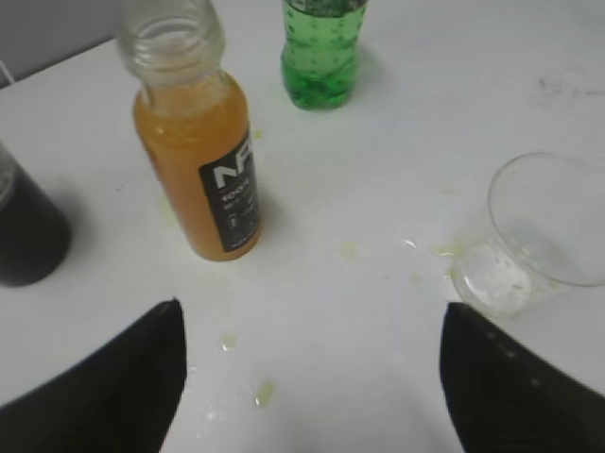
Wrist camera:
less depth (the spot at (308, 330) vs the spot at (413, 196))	The spot at (308, 330)
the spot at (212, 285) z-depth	30.0 cm
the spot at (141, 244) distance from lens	31.2 cm
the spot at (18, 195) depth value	25.1 cm
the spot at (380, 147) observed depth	36.2 cm
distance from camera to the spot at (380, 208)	33.4 cm
